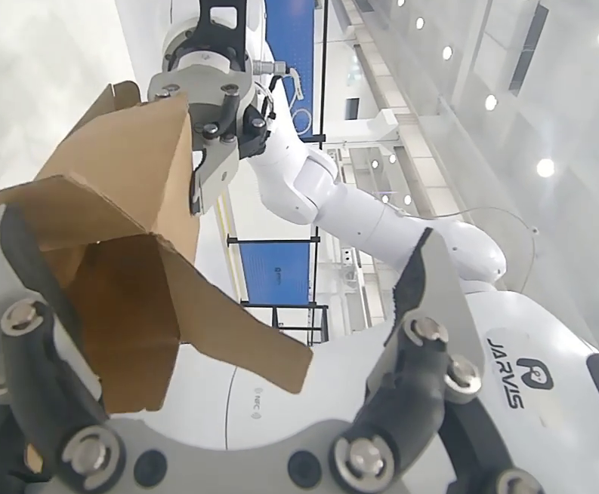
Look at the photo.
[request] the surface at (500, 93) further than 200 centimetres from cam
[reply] Yes.
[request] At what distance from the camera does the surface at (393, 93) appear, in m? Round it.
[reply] About 6.40 metres.
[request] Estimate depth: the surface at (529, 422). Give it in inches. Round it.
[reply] About 14 inches.
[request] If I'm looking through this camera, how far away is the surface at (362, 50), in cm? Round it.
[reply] About 650 centimetres.
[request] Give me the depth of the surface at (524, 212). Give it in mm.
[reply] About 4674 millimetres.
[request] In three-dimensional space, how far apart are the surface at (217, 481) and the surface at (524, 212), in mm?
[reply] About 5345 millimetres.
